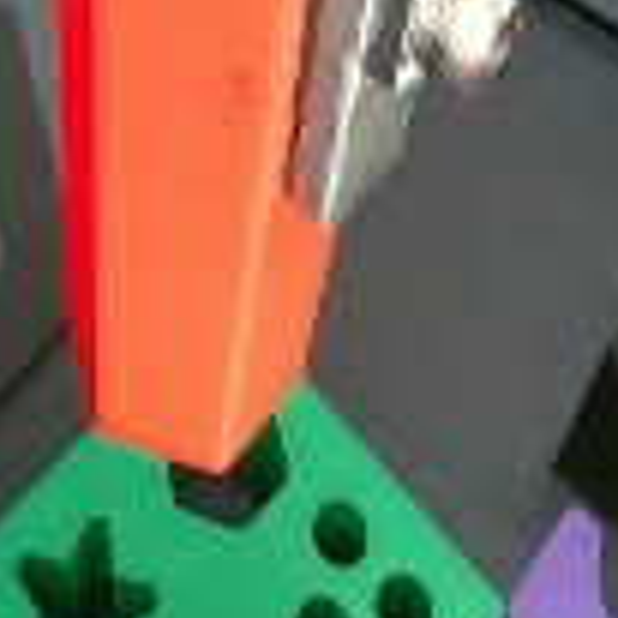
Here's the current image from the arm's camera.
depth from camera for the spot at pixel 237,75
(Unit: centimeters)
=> ~11.5 centimeters
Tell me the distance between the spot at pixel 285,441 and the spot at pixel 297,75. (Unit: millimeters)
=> ~285 millimeters
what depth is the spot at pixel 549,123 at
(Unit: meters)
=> ~0.564 meters
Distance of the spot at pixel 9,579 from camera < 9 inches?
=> Nope
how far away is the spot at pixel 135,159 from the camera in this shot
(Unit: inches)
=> ~5.0 inches
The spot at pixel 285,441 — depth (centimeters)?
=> ~39.4 centimeters
